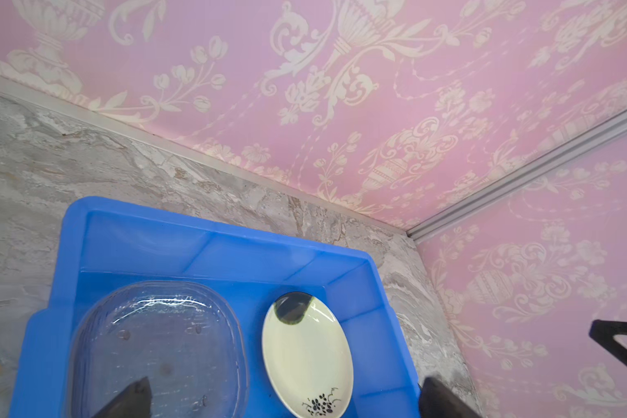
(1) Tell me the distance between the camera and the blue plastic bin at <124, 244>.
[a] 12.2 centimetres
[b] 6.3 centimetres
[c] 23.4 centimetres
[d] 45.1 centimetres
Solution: c
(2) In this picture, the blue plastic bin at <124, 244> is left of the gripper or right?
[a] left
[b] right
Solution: a
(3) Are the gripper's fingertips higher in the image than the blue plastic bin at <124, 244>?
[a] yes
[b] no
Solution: b
